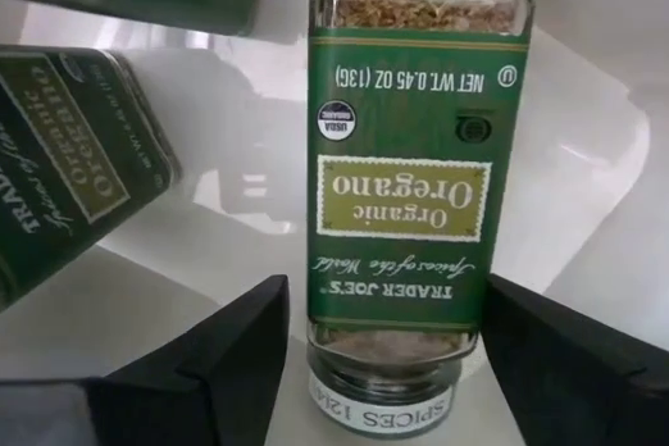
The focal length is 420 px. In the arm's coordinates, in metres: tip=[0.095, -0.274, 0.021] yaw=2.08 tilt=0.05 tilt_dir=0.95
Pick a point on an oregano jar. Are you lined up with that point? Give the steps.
Oregano jar: pixel (403, 180)
Going straight down, the gripper lands at: (377, 294)
Offset right in the image ≈ 0.002 m
Offset up in the image ≈ 0.036 m
Image right, in the arm's axes = (cos(yaw), sin(yaw)) = (cos(2.08), sin(2.08)) = (-0.487, 0.873)
Image up, in the arm's axes = (-sin(yaw), cos(yaw)) = (-0.873, -0.487)
Move = offset right * image right + offset up * image up = 0.002 * (-0.487, 0.873) + 0.036 * (-0.873, -0.487) = (-0.032, -0.016) m
New position = tip + move = (0.095, -0.274) + (-0.032, -0.016) = (0.063, -0.290) m
Length of the move = sqrt((-0.032)^2 + (-0.016)^2) = 0.036 m
Lined up (within 0.02 m)? 0.036 >= 0.02, so no
